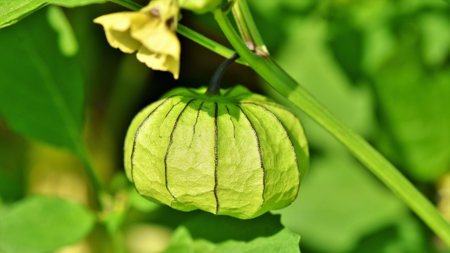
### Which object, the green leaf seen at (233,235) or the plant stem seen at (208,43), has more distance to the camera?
the green leaf

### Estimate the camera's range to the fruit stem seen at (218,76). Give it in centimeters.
14.0 cm

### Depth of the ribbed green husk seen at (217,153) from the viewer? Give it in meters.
0.131 m

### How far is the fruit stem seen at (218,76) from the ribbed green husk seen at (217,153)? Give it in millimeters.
17 mm

